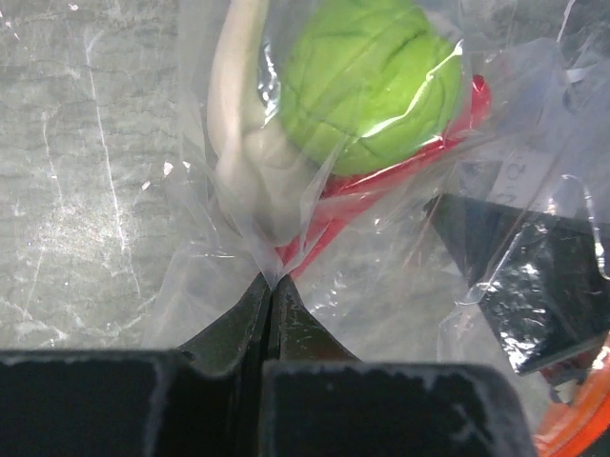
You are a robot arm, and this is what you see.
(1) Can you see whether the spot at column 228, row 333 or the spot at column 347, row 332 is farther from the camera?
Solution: spot at column 347, row 332
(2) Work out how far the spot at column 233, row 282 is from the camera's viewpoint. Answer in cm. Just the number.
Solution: 21.8
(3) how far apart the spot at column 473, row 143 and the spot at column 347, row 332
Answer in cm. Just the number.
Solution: 13.1
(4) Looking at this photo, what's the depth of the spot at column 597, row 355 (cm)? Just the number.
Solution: 14.5
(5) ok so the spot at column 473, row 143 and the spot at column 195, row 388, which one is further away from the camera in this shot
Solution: spot at column 473, row 143
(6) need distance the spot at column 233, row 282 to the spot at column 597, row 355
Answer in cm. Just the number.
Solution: 15.9
